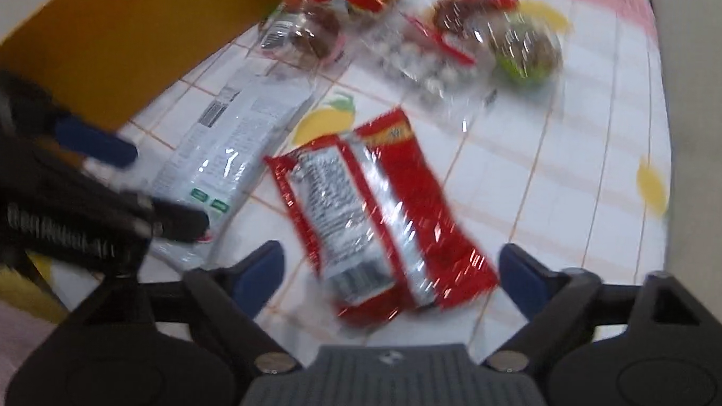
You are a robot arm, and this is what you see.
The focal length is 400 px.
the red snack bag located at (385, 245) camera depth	0.19 metres
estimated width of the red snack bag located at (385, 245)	0.08 metres
